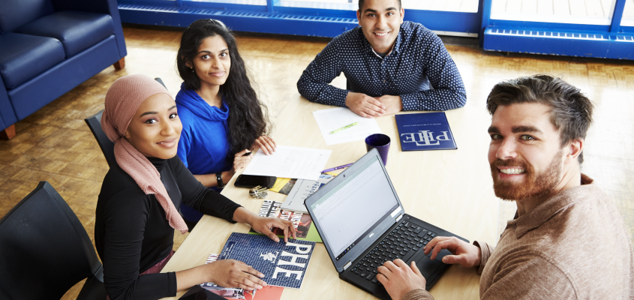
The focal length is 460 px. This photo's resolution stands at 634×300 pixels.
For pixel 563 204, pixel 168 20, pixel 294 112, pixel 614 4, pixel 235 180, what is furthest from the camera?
pixel 168 20

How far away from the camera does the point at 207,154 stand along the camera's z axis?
6.72 ft

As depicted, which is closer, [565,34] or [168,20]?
[565,34]

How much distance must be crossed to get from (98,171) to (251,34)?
2.67m

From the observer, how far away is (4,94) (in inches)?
130

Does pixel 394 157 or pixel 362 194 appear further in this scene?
pixel 394 157

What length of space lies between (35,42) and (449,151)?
3.29 meters

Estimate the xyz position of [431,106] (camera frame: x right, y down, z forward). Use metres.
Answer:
(0.53, -0.20, 2.12)

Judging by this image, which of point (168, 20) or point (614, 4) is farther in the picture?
point (168, 20)

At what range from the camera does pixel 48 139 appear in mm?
3496

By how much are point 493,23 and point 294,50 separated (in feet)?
6.46

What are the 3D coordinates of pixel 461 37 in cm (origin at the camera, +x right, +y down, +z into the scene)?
(146, -115, 468)

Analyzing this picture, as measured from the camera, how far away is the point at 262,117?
7.52ft

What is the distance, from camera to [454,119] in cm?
206

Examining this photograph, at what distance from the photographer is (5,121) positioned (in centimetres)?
336

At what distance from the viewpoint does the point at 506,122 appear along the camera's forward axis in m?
1.19

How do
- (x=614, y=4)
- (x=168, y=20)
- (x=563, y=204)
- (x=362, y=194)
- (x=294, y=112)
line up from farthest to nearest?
(x=168, y=20) → (x=614, y=4) → (x=294, y=112) → (x=362, y=194) → (x=563, y=204)

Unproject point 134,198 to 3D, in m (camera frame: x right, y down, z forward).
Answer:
(-0.53, 0.14, 1.35)

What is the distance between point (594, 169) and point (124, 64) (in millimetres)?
4136

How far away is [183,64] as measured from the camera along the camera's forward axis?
199 centimetres

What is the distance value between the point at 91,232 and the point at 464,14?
379 cm

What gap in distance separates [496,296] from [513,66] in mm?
3631

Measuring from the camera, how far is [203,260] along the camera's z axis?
1.40m
